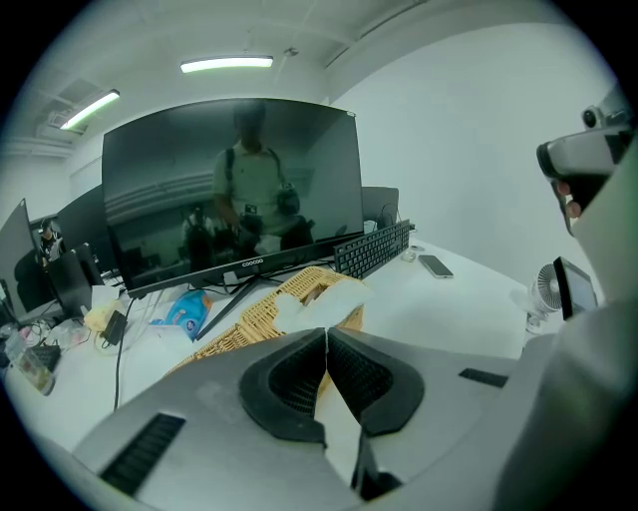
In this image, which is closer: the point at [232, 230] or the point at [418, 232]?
point at [232, 230]
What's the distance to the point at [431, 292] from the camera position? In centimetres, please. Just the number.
34.6
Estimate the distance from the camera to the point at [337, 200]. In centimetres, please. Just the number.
36.3
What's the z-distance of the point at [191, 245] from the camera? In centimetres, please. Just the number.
24.1
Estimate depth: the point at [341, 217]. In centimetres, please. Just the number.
38.1
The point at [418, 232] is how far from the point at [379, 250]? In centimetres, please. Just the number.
42.3
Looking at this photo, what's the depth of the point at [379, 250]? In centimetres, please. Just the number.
45.5
